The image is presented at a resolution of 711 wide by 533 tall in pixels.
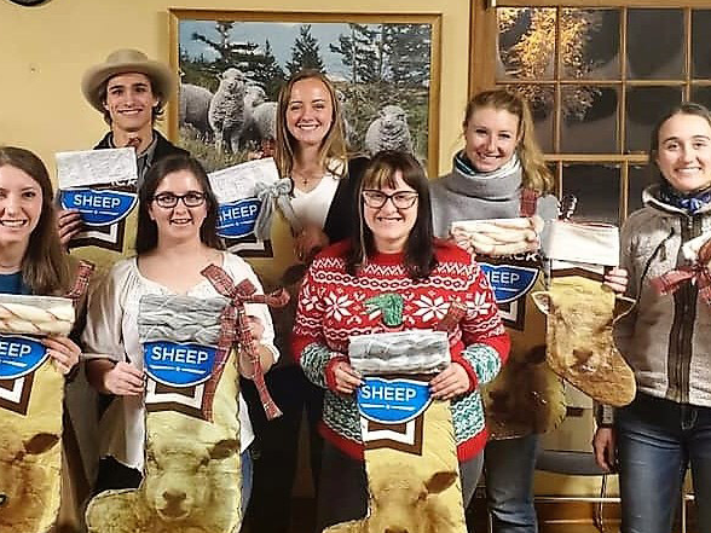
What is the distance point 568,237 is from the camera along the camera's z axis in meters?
2.12

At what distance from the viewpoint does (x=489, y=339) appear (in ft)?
6.67

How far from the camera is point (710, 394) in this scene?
2063 millimetres

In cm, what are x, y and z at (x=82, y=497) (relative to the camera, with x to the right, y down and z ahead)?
(-54, 46, 196)

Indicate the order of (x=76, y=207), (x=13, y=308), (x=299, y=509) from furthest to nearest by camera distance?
(x=299, y=509)
(x=76, y=207)
(x=13, y=308)

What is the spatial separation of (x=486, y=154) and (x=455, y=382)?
2.03 feet

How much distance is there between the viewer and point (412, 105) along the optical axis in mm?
3204

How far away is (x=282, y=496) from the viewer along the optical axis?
251cm

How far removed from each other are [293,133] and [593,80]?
54.6 inches

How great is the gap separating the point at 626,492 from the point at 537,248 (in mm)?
560

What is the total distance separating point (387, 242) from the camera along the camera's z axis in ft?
6.53

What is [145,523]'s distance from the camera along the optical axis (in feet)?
6.15

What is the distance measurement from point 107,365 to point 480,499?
64.6 inches

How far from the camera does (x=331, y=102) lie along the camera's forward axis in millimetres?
2319

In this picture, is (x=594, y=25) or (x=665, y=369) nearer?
(x=665, y=369)

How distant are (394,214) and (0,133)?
166 centimetres

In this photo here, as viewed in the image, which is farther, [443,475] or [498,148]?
[498,148]

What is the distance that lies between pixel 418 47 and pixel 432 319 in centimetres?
146

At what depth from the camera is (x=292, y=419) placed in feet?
8.07

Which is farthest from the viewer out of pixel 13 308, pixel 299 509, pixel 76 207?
pixel 299 509

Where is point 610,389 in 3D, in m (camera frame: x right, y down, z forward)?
(0.53, 0.26, 2.09)

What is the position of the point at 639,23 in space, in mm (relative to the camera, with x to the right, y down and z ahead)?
(927, -796, 3287)
